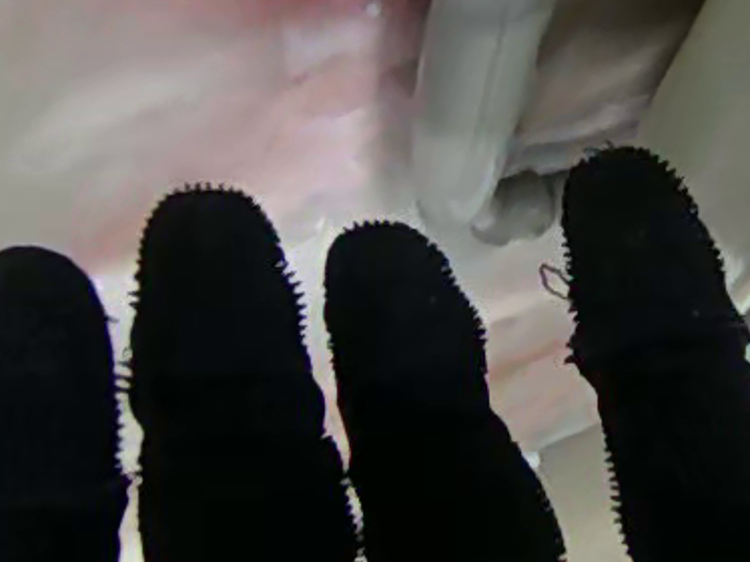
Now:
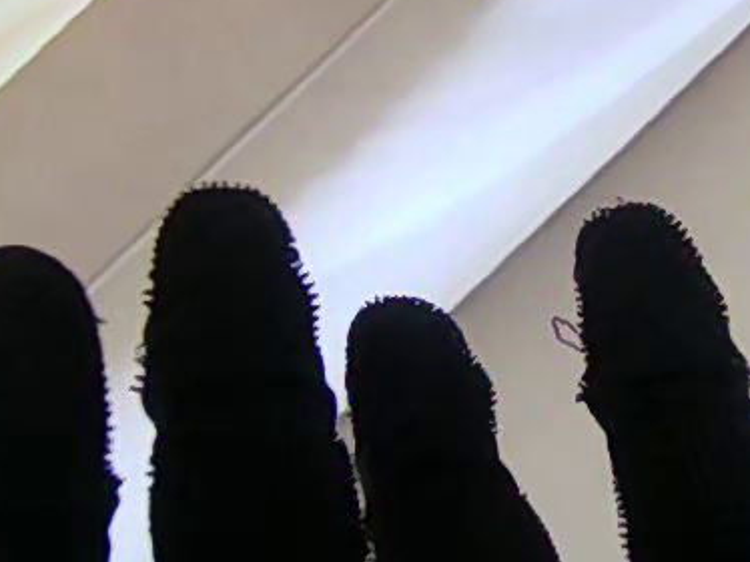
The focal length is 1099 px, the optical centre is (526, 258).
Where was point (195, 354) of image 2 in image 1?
on the gripper
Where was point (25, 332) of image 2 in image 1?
on the gripper
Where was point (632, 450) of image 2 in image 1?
on the gripper
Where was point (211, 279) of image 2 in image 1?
on the gripper
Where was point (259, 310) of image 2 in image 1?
on the gripper
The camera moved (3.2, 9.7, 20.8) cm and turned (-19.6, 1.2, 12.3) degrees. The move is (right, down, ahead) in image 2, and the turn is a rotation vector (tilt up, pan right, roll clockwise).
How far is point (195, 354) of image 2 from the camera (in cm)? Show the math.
In image 1: it moves with the camera, so can't triangulate
Depth by eye ≈ 10.6 cm
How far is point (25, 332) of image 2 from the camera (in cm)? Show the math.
In image 1: it moves with the camera, so can't triangulate
Depth by eye ≈ 10.6 cm
